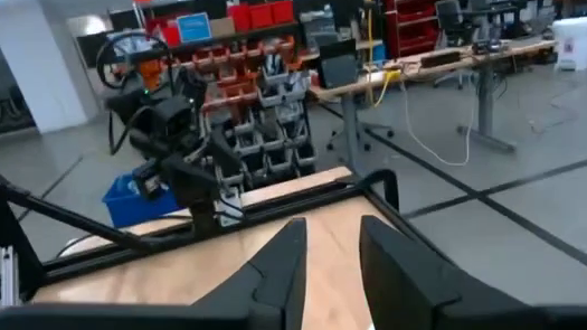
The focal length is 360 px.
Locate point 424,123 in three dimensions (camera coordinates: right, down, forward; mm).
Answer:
(1372, -433, 3807)

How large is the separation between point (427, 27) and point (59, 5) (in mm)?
4643

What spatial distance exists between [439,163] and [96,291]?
2691mm

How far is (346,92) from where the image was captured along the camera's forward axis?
245.5 centimetres

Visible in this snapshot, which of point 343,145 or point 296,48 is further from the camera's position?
point 343,145

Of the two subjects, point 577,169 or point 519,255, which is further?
point 577,169

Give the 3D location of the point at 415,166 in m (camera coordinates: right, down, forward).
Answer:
(0.980, 0.009, 2.916)

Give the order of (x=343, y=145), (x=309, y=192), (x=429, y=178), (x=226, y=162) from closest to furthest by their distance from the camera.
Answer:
1. (x=226, y=162)
2. (x=309, y=192)
3. (x=429, y=178)
4. (x=343, y=145)

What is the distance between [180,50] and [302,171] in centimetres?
112.9

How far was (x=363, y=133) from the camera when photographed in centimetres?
377.4

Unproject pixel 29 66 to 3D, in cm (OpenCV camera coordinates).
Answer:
(-336.9, -125.7, 464.1)

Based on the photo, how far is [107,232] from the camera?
74.9cm

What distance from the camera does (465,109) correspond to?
3.989 meters

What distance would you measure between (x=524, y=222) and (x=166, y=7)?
3.500m

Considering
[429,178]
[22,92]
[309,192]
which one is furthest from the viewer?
[22,92]

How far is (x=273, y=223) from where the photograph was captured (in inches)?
32.20

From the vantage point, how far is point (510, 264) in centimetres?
175.0

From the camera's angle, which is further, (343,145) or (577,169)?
(343,145)

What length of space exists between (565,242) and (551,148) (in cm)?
124.5

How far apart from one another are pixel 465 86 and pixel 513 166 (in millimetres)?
2409

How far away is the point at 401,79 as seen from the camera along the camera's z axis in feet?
8.020

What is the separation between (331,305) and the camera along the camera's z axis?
1.827ft

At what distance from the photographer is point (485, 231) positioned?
2022 millimetres
